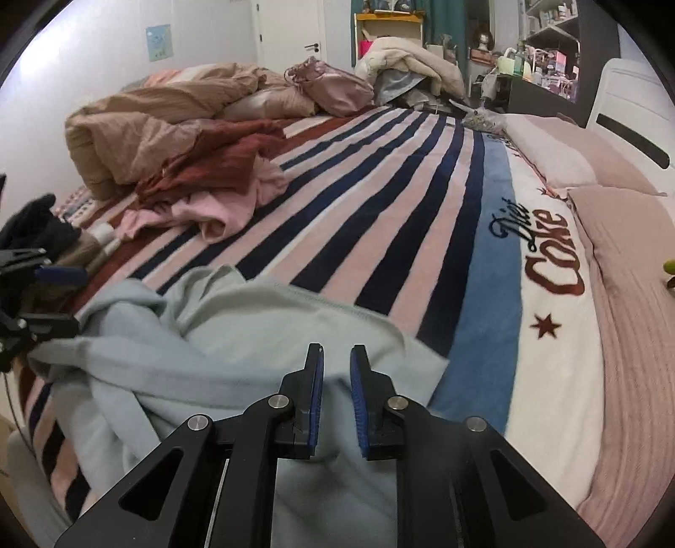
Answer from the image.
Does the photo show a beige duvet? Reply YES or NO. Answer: YES
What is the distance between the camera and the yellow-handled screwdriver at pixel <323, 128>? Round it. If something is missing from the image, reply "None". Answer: None
